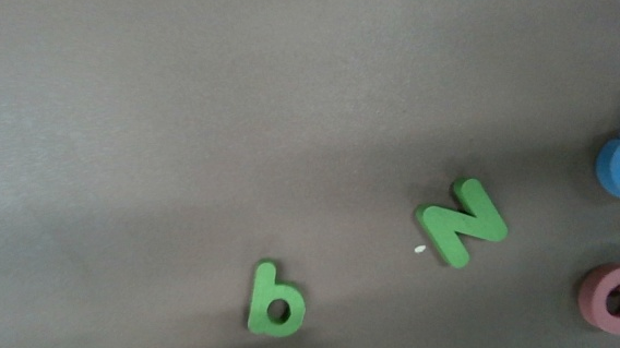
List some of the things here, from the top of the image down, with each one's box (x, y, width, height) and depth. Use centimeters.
- green letter n: [416, 178, 92, 90]; 18.5 cm
- green letter b: [248, 261, 58, 76]; 18.3 cm

